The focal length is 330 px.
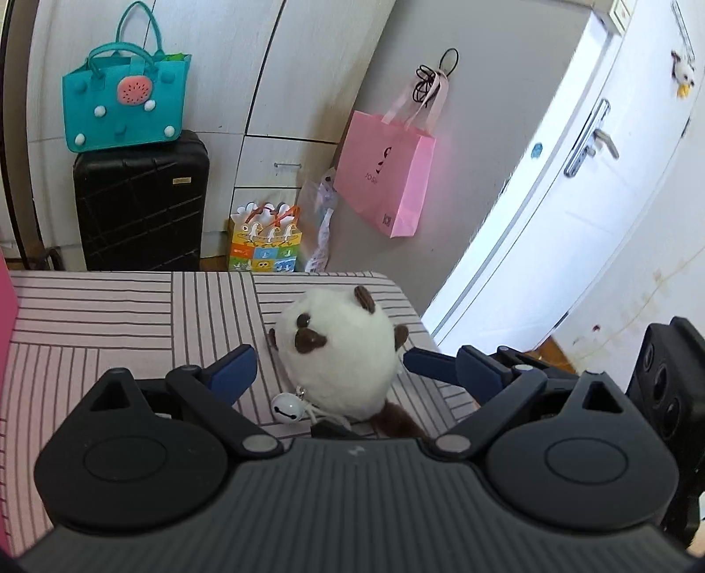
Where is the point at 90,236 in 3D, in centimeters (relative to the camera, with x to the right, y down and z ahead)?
(-61.6, -8.6, 58.4)

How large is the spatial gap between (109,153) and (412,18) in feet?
2.929

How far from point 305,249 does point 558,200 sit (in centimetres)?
82.5

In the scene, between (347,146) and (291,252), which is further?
(291,252)

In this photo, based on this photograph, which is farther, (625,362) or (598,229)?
(625,362)

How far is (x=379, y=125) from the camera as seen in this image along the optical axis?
2.548 feet

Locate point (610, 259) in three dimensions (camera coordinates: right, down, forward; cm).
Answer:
(108.1, -5.6, 107.7)

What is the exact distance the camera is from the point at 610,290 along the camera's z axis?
3.629 feet

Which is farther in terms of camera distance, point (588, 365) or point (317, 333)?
point (588, 365)

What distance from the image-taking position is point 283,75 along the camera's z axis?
79.9 cm

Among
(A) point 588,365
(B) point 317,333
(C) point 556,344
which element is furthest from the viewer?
(C) point 556,344

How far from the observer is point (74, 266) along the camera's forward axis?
0.796 metres

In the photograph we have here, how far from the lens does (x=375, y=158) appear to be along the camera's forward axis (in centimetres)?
80.0

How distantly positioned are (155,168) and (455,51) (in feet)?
2.457

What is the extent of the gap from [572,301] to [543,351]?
336mm

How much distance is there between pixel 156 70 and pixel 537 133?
0.766 metres

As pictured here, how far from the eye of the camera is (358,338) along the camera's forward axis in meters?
0.177

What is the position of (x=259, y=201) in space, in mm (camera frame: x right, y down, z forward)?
(-321, -243, 1072)

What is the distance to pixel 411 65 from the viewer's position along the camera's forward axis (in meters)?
0.774

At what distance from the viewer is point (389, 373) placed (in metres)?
0.185

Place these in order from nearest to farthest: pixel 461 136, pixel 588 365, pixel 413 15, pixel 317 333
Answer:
pixel 317 333
pixel 461 136
pixel 413 15
pixel 588 365

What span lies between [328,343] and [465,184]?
58.8cm

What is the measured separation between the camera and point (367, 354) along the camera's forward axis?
0.583ft
